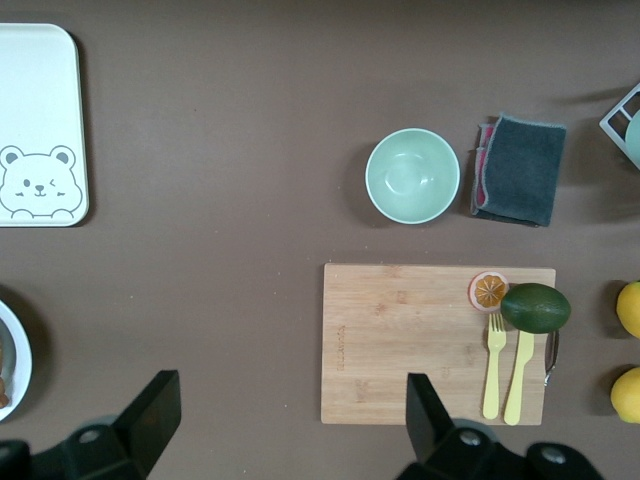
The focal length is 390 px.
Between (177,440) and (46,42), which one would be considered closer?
(46,42)

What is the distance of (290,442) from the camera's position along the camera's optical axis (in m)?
0.58

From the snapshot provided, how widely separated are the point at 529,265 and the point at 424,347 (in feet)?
0.63

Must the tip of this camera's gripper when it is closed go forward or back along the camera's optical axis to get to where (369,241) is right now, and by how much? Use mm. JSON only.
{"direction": "forward", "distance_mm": 388}

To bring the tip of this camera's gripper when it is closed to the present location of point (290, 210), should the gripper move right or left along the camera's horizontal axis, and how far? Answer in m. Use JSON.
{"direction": "left", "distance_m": 0.034}

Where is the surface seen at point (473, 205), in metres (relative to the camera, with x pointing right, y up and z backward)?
(0.210, 0.050, -0.537)

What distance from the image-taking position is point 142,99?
20.82 inches

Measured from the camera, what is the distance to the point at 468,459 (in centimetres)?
9.6

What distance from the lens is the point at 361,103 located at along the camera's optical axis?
0.53 meters

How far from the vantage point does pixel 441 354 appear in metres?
0.56

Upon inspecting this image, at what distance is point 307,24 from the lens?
519 millimetres

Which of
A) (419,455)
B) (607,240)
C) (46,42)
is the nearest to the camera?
(419,455)

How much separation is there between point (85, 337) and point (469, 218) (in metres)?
0.58

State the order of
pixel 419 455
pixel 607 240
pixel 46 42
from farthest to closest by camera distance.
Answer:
pixel 607 240 → pixel 46 42 → pixel 419 455

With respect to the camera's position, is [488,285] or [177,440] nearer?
[488,285]

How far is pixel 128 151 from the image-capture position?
53.6cm

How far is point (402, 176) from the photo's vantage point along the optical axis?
529mm

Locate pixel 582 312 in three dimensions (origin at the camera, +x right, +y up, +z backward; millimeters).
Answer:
(383, -104, -564)

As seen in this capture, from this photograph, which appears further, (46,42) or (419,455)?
(46,42)

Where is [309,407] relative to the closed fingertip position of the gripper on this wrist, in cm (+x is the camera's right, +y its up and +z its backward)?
(-0.8, -18.9, -41.5)

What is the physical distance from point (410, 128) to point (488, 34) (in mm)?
185

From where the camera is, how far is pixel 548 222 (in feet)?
1.75

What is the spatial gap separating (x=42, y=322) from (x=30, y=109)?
30.3 cm

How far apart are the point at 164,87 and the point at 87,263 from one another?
273mm

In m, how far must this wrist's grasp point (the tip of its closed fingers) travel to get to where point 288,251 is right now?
0.39

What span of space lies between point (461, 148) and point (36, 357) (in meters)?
0.69

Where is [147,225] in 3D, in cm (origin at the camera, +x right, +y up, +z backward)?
(-24.8, 2.3, -54.8)
